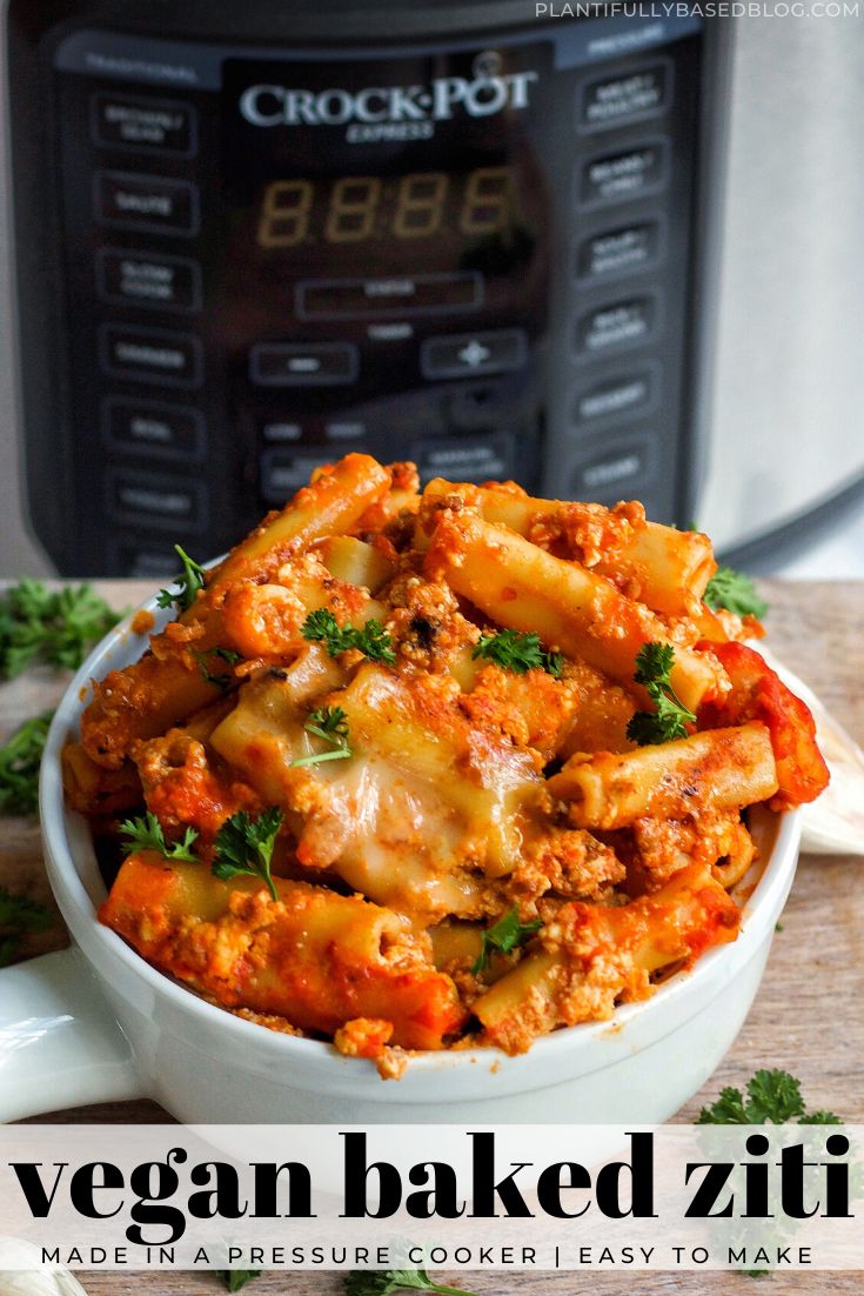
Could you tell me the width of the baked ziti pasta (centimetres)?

11.9 centimetres

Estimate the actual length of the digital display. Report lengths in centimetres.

5.6 centimetres

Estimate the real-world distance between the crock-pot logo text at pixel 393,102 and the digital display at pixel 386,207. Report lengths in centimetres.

2.5 centimetres

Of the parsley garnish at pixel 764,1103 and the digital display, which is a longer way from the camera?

The digital display

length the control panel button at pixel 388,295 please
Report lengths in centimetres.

4.2 centimetres

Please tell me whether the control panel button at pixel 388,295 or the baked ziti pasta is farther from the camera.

The control panel button

